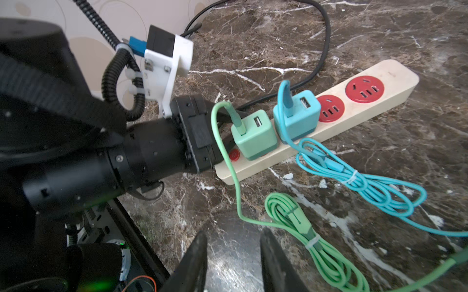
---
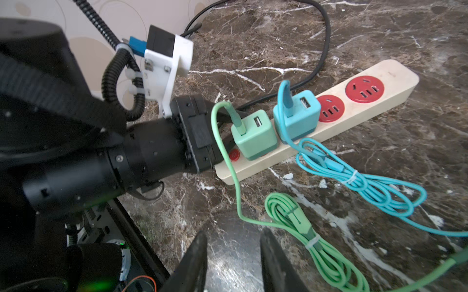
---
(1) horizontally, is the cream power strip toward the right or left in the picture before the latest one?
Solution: right
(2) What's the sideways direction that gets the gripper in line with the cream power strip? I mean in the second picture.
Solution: right
